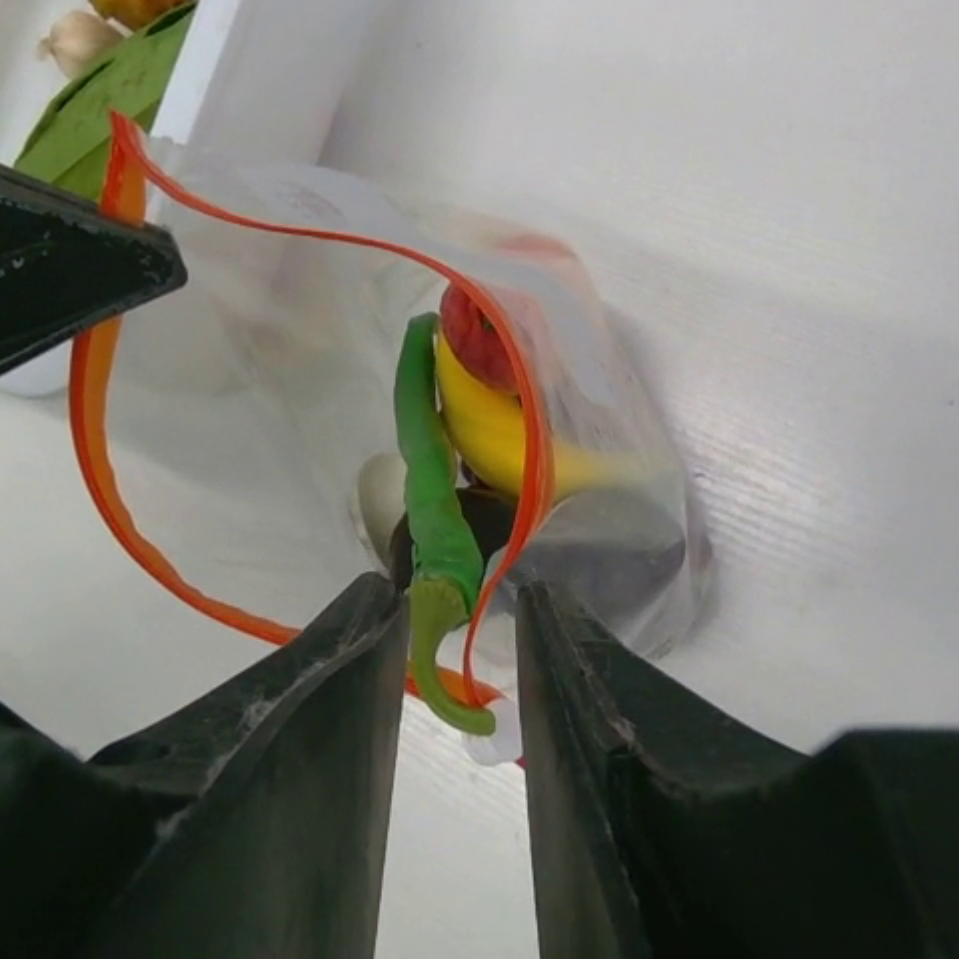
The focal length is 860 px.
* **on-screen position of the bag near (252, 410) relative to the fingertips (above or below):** above
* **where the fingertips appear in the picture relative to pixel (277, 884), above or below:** above
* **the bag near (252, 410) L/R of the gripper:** left
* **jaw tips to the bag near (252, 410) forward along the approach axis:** 10.7 inches
